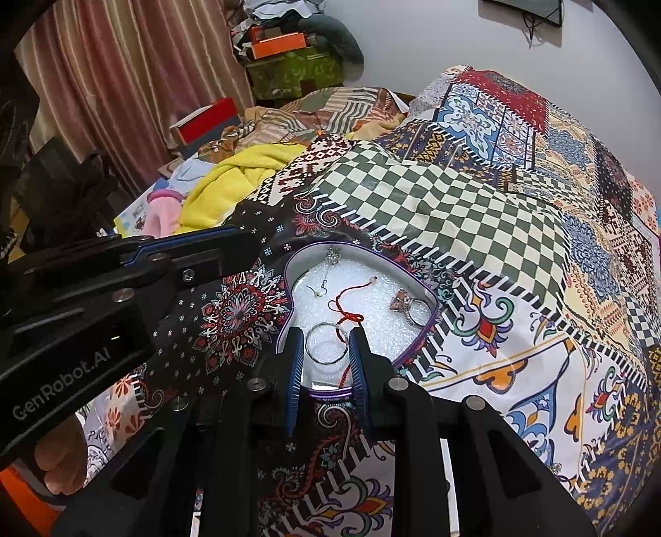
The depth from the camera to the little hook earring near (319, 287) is 171 millimetres.
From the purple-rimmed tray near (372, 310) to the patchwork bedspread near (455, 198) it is 143 millimetres.
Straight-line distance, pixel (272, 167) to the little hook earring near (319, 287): 264 millimetres.
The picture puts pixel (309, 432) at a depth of 132 millimetres.
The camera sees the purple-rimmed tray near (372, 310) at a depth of 154 millimetres.
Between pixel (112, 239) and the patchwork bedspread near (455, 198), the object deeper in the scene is the patchwork bedspread near (455, 198).
